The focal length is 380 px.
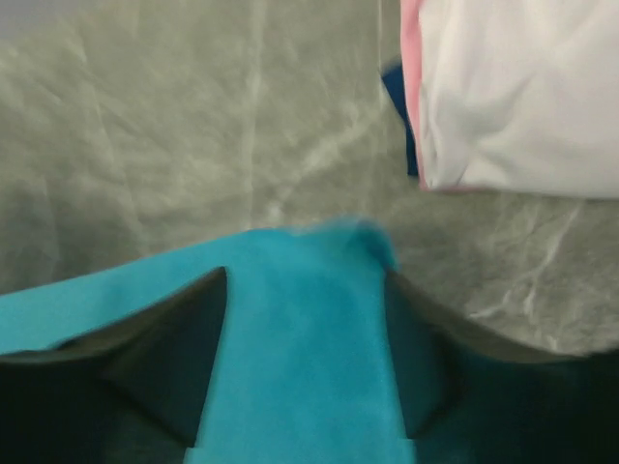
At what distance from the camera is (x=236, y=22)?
35.1 centimetres

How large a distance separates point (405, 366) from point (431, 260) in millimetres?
202

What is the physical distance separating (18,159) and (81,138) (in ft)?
0.30

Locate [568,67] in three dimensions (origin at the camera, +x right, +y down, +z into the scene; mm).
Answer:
(147, -95, 220)

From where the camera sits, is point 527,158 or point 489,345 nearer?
point 489,345

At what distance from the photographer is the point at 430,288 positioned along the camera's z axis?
30.0cm

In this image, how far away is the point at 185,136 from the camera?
0.36 m

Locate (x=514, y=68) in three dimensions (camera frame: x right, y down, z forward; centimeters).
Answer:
(12.0, -9.9, 23.0)

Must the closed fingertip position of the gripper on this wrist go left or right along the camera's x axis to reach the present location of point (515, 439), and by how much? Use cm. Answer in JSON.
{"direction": "right", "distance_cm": 3.4}

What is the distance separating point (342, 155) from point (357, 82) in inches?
2.45

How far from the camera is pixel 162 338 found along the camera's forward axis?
8.7 cm

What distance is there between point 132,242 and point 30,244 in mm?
137

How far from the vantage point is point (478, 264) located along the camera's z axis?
29.1 cm

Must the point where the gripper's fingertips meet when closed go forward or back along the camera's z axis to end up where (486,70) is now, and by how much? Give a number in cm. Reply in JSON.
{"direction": "forward", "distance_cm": 8.3}

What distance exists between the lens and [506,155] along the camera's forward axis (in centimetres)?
24.5

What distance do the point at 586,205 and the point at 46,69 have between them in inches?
21.08

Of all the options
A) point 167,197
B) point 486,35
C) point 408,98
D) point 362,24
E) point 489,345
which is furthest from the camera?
point 167,197

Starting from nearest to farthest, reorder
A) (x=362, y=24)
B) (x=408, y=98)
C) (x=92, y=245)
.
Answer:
1. (x=408, y=98)
2. (x=362, y=24)
3. (x=92, y=245)

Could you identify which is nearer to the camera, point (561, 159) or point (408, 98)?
point (561, 159)

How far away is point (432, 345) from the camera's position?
0.08 metres

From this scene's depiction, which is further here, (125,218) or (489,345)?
(125,218)

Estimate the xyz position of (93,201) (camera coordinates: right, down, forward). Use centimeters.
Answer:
(-23.2, -3.0, 39.2)

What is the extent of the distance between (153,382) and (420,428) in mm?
65

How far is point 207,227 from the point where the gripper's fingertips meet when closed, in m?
0.23

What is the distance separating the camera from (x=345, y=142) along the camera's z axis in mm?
321

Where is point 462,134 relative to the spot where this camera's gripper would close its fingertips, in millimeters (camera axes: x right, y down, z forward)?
(101, -81, 100)

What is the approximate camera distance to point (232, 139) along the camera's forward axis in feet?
1.15
